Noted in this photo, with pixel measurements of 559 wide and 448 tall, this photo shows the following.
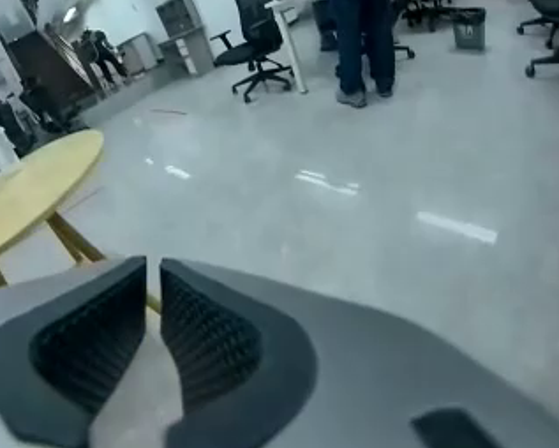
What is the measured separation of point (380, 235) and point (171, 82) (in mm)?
4031

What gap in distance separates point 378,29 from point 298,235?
123.1 centimetres

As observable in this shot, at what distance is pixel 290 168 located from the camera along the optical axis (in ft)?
4.650

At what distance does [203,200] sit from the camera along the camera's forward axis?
54.30 inches

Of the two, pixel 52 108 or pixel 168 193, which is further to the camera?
pixel 52 108

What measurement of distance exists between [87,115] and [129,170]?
7.549 ft

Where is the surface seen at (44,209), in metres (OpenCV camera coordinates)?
(-0.340, 0.001, 0.303)

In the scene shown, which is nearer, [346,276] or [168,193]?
[346,276]

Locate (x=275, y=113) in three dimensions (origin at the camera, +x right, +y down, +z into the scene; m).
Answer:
(0.013, -0.777, 1.898)

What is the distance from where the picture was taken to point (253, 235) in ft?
3.806

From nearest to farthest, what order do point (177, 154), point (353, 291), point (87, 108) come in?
point (353, 291) → point (177, 154) → point (87, 108)

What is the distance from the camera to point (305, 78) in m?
2.226

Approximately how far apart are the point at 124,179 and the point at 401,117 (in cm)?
185.1

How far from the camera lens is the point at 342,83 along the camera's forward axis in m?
1.605

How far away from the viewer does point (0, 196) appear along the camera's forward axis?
37.4 centimetres

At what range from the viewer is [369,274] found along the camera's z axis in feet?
3.127

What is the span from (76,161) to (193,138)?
64.51 inches

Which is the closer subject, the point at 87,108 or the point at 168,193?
the point at 168,193

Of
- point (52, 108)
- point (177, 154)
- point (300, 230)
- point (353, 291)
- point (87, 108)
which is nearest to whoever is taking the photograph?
point (353, 291)

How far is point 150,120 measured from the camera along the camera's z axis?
256.8cm

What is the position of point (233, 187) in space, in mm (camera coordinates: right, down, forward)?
(-230, -182, 1407)

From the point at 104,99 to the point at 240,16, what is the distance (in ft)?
8.595

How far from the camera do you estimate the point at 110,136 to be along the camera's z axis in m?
2.527
